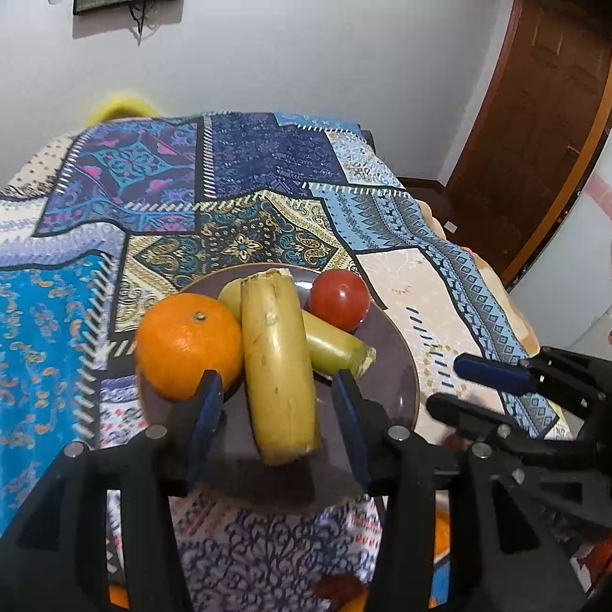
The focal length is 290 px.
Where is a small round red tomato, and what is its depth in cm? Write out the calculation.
Pixel: (339, 296)
Endpoints: (313, 283), (367, 311)
Size in the image = sqrt((367 - 313)**2 + (311 - 283)**2) = 61 px
Real size ~ 4.5 cm
Distance from the camera = focal length * real size / size in the image = 290 * 4.5 / 61 = 21.4 cm
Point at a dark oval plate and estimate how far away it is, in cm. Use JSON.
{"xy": [313, 483], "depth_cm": 14.3}
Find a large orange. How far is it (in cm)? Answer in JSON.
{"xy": [188, 334], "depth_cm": 14.5}
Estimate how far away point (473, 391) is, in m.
0.212
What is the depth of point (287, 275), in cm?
17.0
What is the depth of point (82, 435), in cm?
13.6
